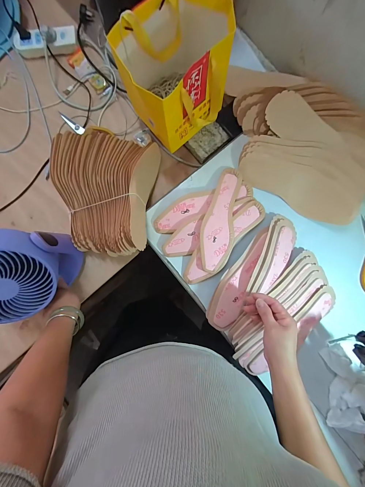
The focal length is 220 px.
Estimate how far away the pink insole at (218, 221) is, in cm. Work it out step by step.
Endpoints: (226, 168), (213, 273)
Actual span ≈ 24.4 cm
Apparent span = √((226 − 213)² + (273 − 168)²) = 106 px
Distance = focal length × actual span / apparent span = 220 × 24.4 / 106 = 50.6 cm
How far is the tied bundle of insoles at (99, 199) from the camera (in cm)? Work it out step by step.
Endpoints: (105, 129), (105, 254)
Actual span ≈ 29.1 cm
Apparent span = 254 − 129 = 125 px
Distance = focal length × actual span / apparent span = 220 × 29.1 / 125 = 51.2 cm
